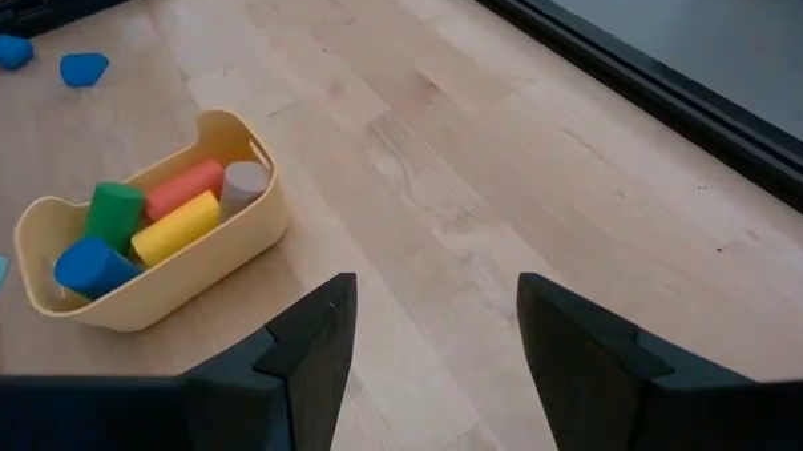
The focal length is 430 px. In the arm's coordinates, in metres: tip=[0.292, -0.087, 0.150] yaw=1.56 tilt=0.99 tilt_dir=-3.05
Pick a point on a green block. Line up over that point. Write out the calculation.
Green block: pixel (117, 205)
Spot straight below the gripper: (458, 411)
Offset right in the picture ≈ -0.209 m
Offset up in the picture ≈ 0.117 m
Picture right, in the arm's axes = (cos(yaw), sin(yaw)) = (cos(1.56), sin(1.56)) = (0.011, 1.000)
Picture up, in the arm's axes = (-sin(yaw), cos(yaw)) = (-1.000, 0.011)
Move = offset right × picture right + offset up × picture up = -0.209 × (0.011, 1.000) + 0.117 × (-1.000, 0.011) = (-0.119, -0.208) m
Target = tip + move = (0.292, -0.087) + (-0.119, -0.208) = (0.173, -0.295) m
Distance to move = √((-0.119)² + (-0.208)²) = 0.240 m
Lined up before moving (within 0.02 m)? 0.240 ≥ 0.02, so no
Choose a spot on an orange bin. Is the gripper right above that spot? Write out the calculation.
Orange bin: pixel (144, 300)
Spot straight below the gripper: (458, 411)
Offset right in the picture ≈ -0.177 m
Offset up in the picture ≈ 0.055 m
Picture right, in the arm's axes = (cos(yaw), sin(yaw)) = (cos(1.56), sin(1.56)) = (0.011, 1.000)
Picture up, in the arm's axes = (-sin(yaw), cos(yaw)) = (-1.000, 0.011)
Move = offset right × picture right + offset up × picture up = -0.177 × (0.011, 1.000) + 0.055 × (-1.000, 0.011) = (-0.057, -0.176) m
Target = tip + move = (0.292, -0.087) + (-0.057, -0.176) = (0.235, -0.263) m
Distance to move = √((-0.057)² + (-0.176)²) = 0.185 m
Lined up (within 0.02 m)? 0.185 ≥ 0.02, so no
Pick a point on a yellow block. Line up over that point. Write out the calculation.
Yellow block: pixel (185, 225)
Spot straight below the gripper: (458, 411)
Offset right in the picture ≈ -0.173 m
Offset up in the picture ≈ 0.112 m
Picture right, in the arm's axes = (cos(yaw), sin(yaw)) = (cos(1.56), sin(1.56)) = (0.011, 1.000)
Picture up, in the arm's axes = (-sin(yaw), cos(yaw)) = (-1.000, 0.011)
Move = offset right × picture right + offset up × picture up = -0.173 × (0.011, 1.000) + 0.112 × (-1.000, 0.011) = (-0.114, -0.172) m
Target = tip + move = (0.292, -0.087) + (-0.114, -0.172) = (0.178, -0.259) m
Distance to move = √((-0.114)² + (-0.172)²) = 0.206 m
Lined up before moving (within 0.02 m)? 0.206 ≥ 0.02, so no
